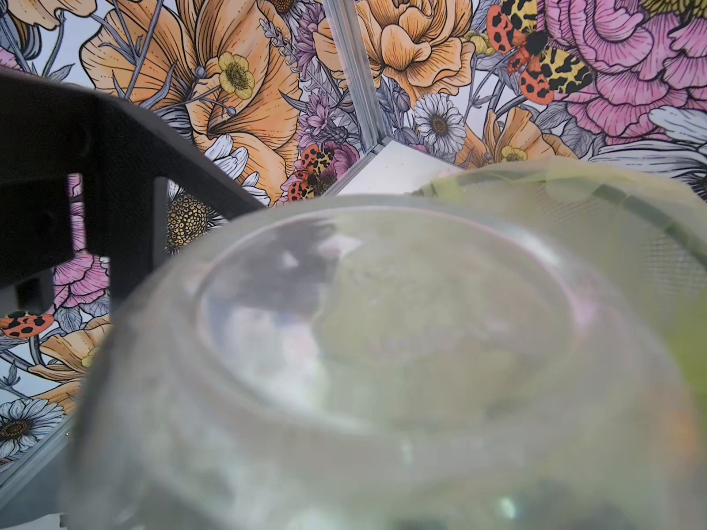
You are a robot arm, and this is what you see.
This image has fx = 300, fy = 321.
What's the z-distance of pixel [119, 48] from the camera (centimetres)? 40 cm
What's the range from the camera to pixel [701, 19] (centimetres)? 25 cm
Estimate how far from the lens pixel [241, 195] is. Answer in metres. 0.10 m
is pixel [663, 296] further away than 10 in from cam no
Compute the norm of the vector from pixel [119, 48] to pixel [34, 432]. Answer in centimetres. 59 cm
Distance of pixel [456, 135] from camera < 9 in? no
